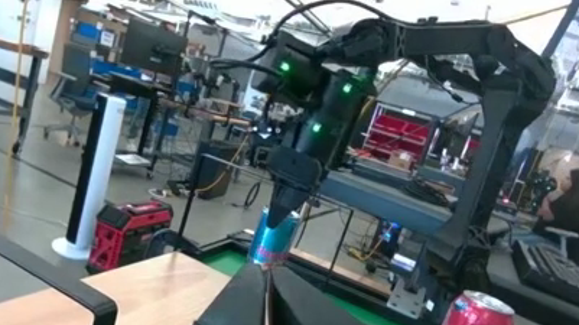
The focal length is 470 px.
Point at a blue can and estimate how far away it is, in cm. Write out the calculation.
Pixel: (272, 241)
Opposite edges: (256, 231), (292, 243)
Span in the image = sqrt((292 - 256)**2 + (243 - 231)**2) = 38 px
Physical span ~ 4.9 cm
Distance = focal length * physical span / span in the image = 470 * 4.9 / 38 = 60.6 cm
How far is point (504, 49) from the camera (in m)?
0.58
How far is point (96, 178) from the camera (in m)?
2.46
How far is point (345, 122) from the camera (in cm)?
57.6
